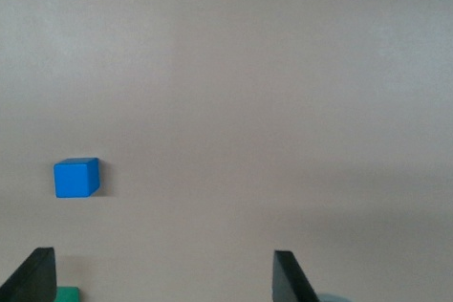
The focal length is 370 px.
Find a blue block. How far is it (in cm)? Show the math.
Position in the image: (76, 175)
Edges: (55, 179), (99, 176)
Size in pixels = √((99 - 55)² + (179 - 176)²) = 44 px
Real size ≈ 6.3 cm
Depth = focal length × real size / size in pixels = 370 × 6.3 / 44 = 53.0 cm
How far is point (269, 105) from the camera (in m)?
0.541
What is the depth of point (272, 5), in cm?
52.6
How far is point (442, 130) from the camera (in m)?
0.527
